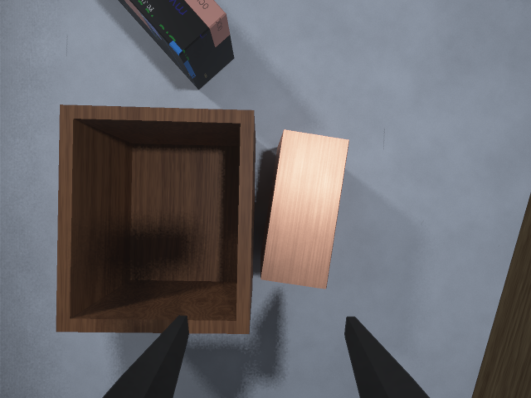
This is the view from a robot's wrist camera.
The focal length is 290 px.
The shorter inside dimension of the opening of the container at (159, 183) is 3.7 inches.
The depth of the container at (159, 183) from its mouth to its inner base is 2.9 inches.
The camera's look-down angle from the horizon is 89 deg.
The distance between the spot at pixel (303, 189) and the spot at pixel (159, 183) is 4.8 inches.
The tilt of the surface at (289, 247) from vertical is 90 deg.
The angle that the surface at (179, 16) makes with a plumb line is 90 deg.
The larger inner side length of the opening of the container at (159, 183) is 4.4 inches.
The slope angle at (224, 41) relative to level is 90 deg.
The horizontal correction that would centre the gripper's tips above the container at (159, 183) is 3.0 inches.
